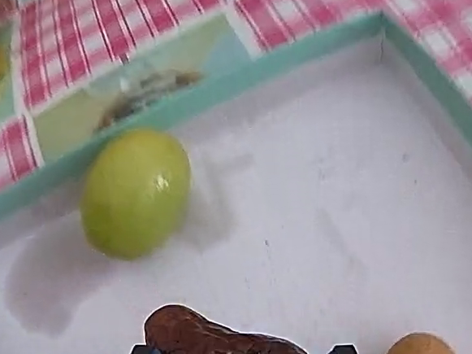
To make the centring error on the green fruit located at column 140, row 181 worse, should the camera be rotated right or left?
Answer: right
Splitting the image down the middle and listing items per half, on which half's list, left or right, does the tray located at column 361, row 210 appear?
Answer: right
